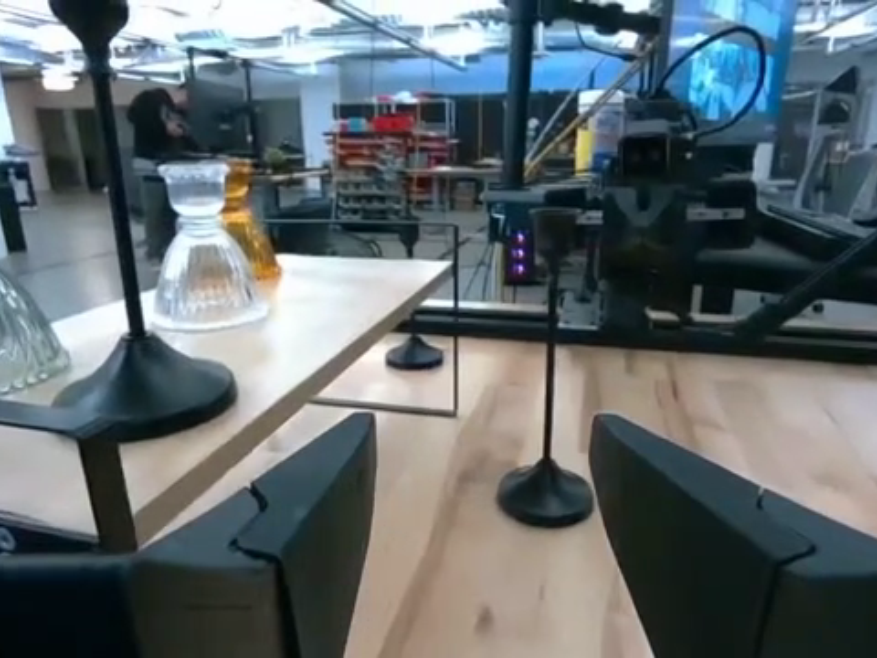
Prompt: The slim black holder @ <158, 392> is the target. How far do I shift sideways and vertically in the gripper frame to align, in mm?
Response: Move the gripper 122 mm left and 48 mm down.

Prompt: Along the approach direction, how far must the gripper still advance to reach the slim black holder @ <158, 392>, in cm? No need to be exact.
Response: Close to 12 cm.

